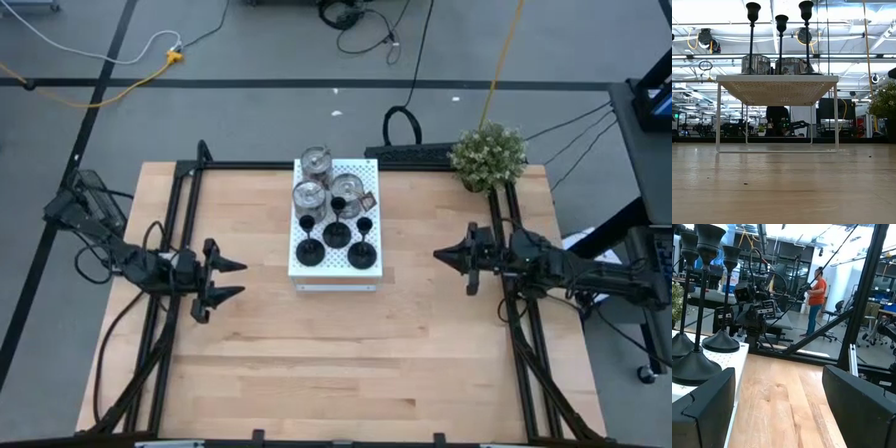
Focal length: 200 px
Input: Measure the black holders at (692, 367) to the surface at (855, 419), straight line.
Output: It's about 19.5 centimetres.
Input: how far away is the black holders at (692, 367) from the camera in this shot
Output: Roughly 22.2 centimetres from the viewpoint.
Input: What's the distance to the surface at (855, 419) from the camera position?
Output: Depth: 7.9 centimetres.
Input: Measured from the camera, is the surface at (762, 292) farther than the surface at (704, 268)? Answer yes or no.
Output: yes
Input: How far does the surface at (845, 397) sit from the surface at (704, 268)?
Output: Looks like 19.2 centimetres.
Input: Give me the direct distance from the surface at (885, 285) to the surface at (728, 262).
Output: Estimated: 456.0 centimetres.
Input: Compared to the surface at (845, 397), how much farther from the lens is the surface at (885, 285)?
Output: 418.7 centimetres behind.
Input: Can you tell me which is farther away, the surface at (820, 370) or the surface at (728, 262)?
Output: The surface at (820, 370) is the farther one.
